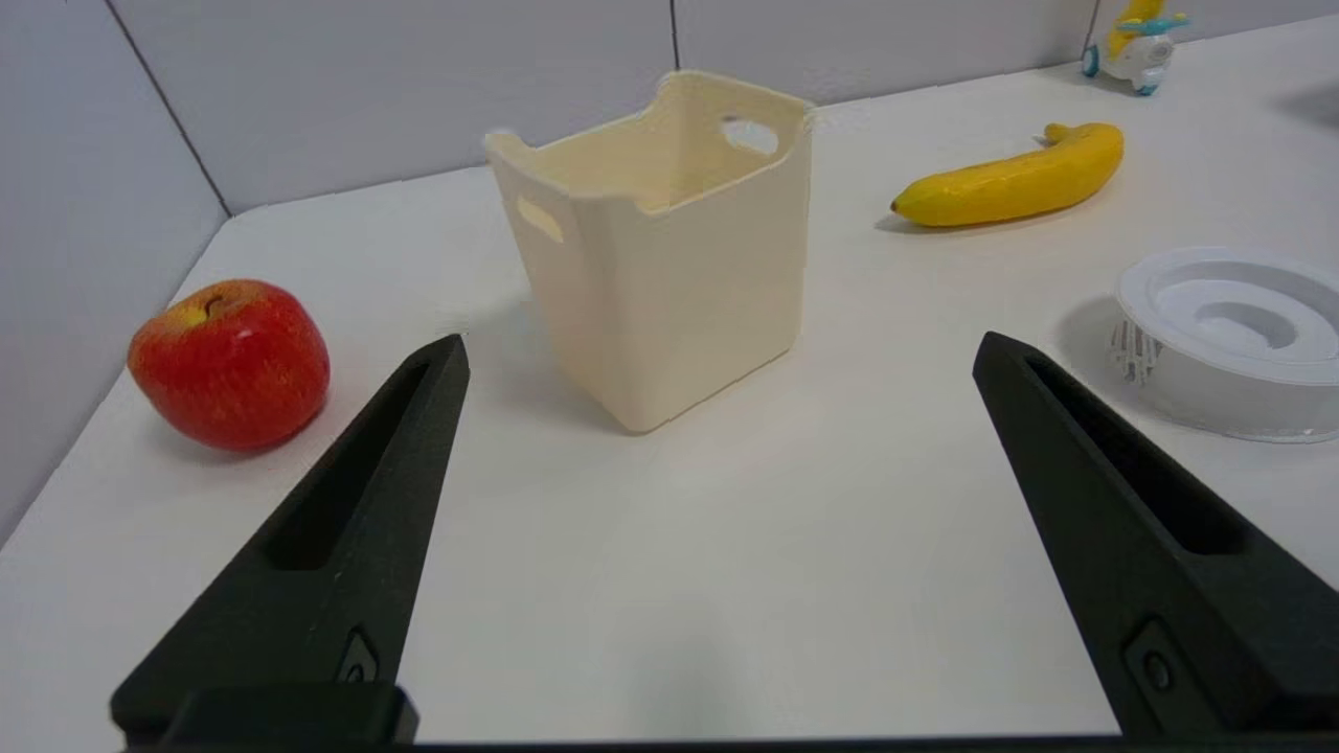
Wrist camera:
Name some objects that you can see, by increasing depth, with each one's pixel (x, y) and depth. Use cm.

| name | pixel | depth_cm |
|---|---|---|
| beige plastic bin | [662, 247] | 26.1 |
| red apple | [237, 364] | 30.0 |
| white round plastic container | [1229, 342] | 30.1 |
| yellow banana | [1077, 162] | 41.7 |
| small toy vehicle | [1138, 49] | 56.7 |

